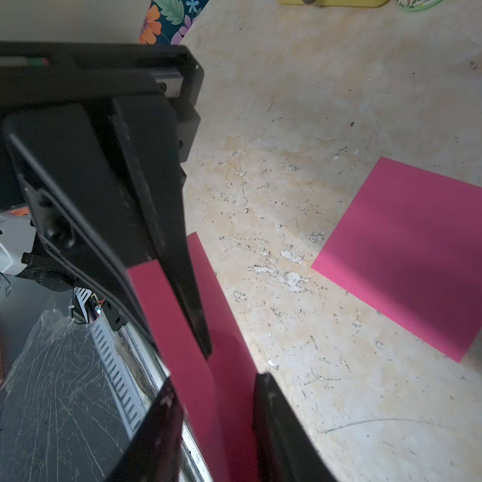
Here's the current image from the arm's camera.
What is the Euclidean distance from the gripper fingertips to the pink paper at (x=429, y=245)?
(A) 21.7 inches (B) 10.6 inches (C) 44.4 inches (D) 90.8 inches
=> B
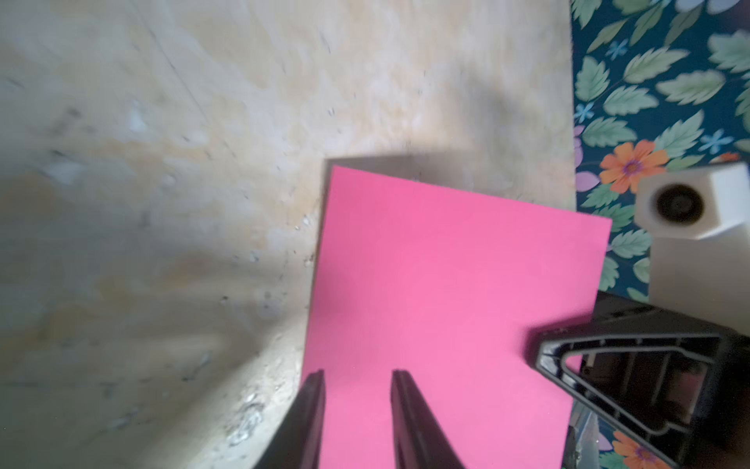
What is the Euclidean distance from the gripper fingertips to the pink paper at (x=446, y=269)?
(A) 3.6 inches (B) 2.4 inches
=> B
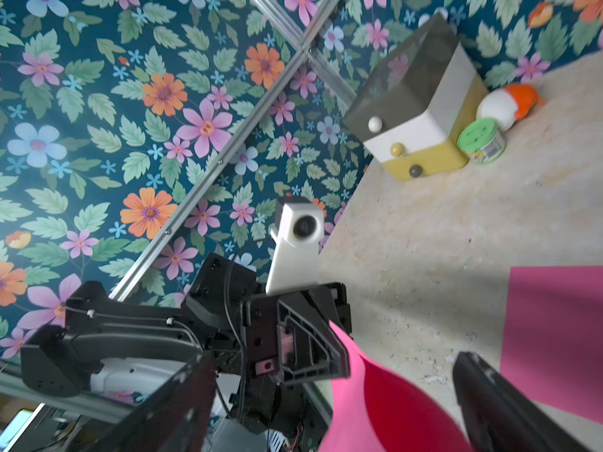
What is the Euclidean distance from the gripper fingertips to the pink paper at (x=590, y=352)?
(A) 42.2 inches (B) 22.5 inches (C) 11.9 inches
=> C
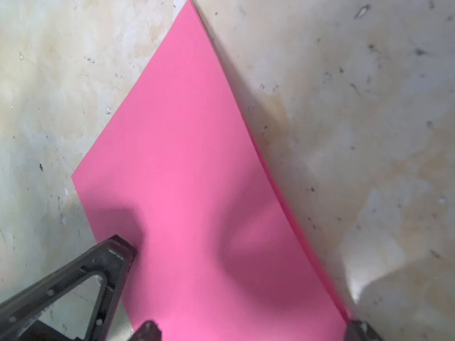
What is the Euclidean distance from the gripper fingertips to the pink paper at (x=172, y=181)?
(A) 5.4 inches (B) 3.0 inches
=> B
